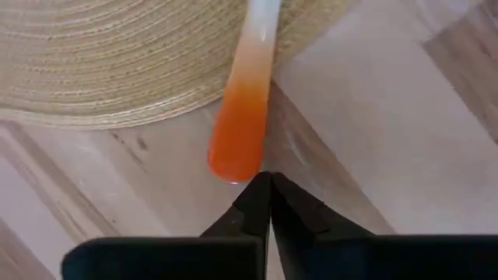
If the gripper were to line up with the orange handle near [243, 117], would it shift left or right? left
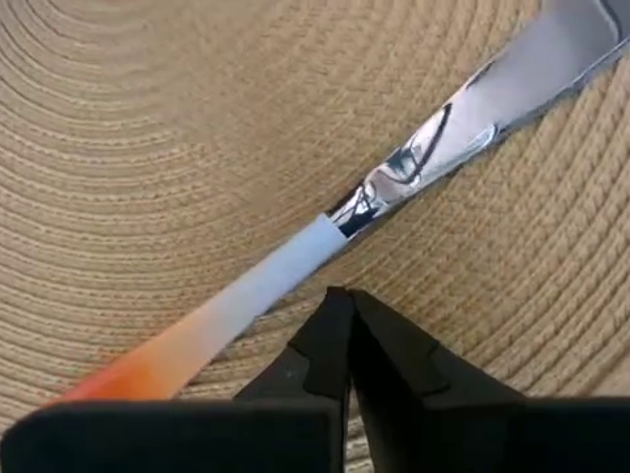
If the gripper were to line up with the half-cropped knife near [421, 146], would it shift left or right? right
